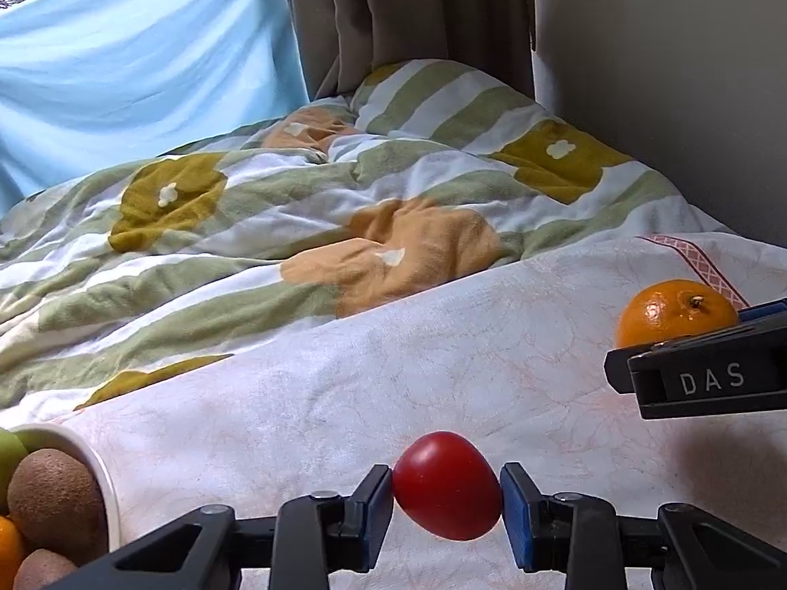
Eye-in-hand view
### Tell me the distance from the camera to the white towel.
About 269 millimeters

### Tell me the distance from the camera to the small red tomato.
About 136 millimeters

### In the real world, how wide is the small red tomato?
About 34 millimeters

